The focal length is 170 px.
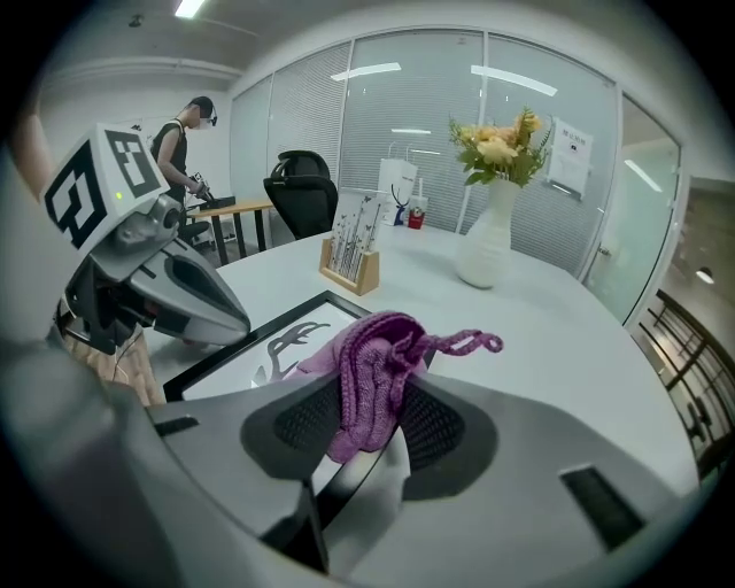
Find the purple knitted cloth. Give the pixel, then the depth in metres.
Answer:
(370, 366), 0.094 metres

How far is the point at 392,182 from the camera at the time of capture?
66.5 cm

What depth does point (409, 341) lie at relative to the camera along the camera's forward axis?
9.7cm

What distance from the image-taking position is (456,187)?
1.10 meters

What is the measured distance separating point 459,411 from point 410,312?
173mm

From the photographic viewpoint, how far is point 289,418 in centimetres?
5.7

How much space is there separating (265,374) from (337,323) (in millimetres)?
87

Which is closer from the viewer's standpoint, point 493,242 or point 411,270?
point 493,242

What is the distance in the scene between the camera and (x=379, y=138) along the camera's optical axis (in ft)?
3.78

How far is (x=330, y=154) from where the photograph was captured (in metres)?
1.37

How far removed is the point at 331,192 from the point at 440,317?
0.67m

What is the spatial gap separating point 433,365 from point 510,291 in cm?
30.2

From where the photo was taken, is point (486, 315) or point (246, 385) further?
point (486, 315)

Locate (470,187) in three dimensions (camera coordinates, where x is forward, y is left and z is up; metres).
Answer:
(1.048, -0.727, 0.740)

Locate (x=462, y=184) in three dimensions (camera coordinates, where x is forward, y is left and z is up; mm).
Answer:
(1068, -676, 774)

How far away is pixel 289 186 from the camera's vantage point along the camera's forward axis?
664mm

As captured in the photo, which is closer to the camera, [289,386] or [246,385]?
[289,386]

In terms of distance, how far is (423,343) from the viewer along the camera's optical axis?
0.312 ft
